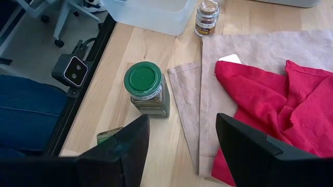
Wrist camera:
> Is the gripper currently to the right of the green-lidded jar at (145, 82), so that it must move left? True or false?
True.
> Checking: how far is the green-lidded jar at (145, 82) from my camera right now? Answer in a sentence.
It's about 190 millimeters away.
